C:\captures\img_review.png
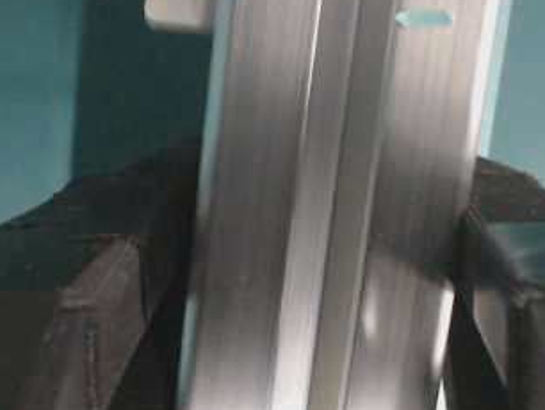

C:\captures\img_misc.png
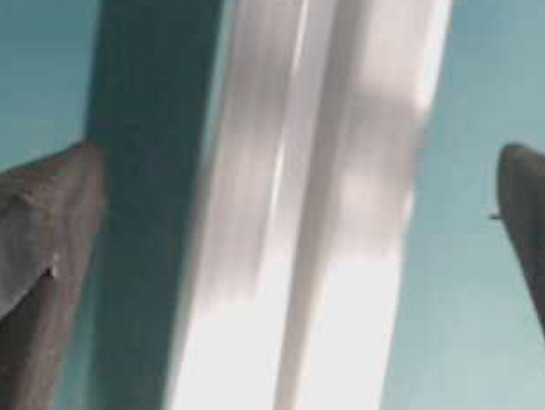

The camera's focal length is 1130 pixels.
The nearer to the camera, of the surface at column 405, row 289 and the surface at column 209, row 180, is the surface at column 209, row 180.
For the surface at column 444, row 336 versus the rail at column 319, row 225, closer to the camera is the rail at column 319, row 225.
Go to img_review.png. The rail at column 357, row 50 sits 0.117 m from the camera.
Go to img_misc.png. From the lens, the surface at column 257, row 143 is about 0.159 m away.
